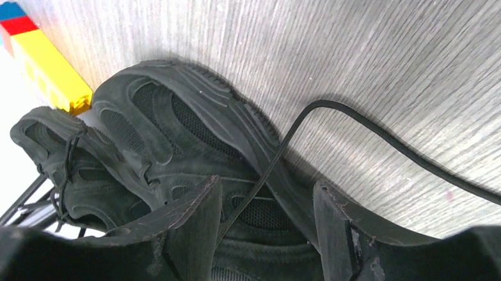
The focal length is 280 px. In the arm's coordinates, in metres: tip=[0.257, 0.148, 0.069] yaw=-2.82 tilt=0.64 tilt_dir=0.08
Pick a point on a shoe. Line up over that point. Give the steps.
Shoe: pixel (194, 119)
Where the gripper would land: (319, 132)
Gap right in the picture: about -0.075 m
Gap up in the picture: about 0.002 m
Picture right, in the arm's axes = (cos(yaw), sin(yaw)) = (cos(-2.82), sin(-2.82)) = (-0.949, -0.316)
Picture up, in the arm's axes = (-sin(yaw), cos(yaw)) = (0.316, -0.949)
Move = gap right * picture right + gap up * picture up = -0.075 * (-0.949, -0.316) + 0.002 * (0.316, -0.949) = (0.072, 0.022) m
New position = tip + move = (0.257, 0.148) + (0.072, 0.022) = (0.329, 0.170) m
Length of the move = sqrt(0.072^2 + 0.022^2) = 0.075 m
Lined up before the move (within 0.02 m)? 0.075 >= 0.02, so no
